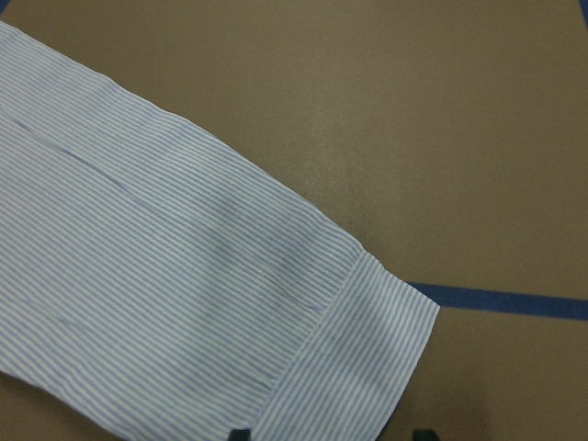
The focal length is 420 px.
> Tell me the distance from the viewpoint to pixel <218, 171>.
about 8.7 in
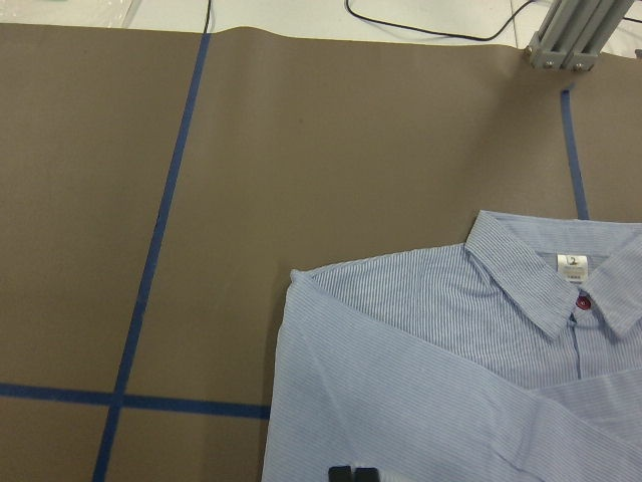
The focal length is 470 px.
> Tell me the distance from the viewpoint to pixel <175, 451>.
about 14.1 in
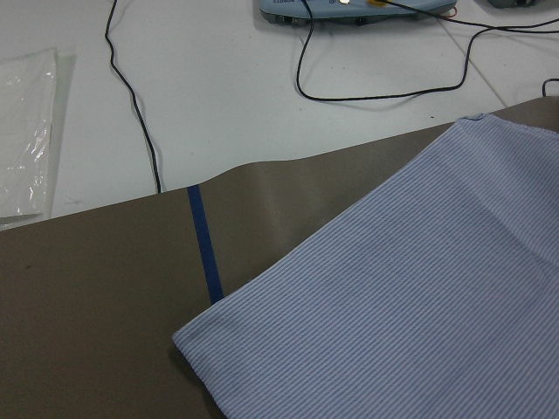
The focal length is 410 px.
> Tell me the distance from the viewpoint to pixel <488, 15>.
about 24.6 in
